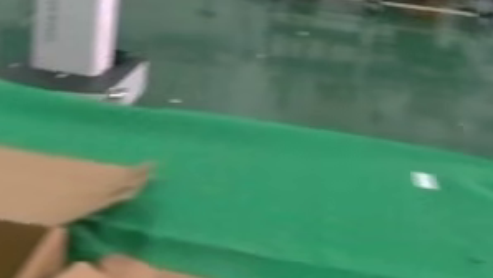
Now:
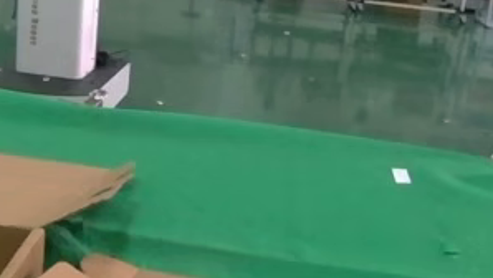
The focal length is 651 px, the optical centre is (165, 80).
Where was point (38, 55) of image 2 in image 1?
[55, 51]
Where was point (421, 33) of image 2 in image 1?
[439, 36]
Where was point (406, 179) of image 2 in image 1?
[431, 185]
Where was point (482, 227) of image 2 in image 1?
out of view
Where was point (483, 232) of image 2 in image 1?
out of view
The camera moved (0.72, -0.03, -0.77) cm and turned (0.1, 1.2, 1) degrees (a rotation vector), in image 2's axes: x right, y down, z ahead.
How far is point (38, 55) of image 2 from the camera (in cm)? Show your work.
Same point in image 1: (55, 51)
Lens distortion: small
Without the rotation = (55, 51) rotated by (-0.1, -1.2, -1) degrees = (40, 54)
Shift in x = 40 − 38 = 2 px, too small to triangulate
Estimated depth ≈ 264.7 cm
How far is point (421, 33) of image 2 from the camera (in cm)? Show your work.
Same point in image 1: (439, 36)
Lens distortion: small
Without the rotation = (439, 36) rotated by (-0.1, -1.2, -1) degrees = (422, 33)
Shift in x = 422 − 421 = 1 px, too small to triangulate
Estimated depth ≈ 522.5 cm
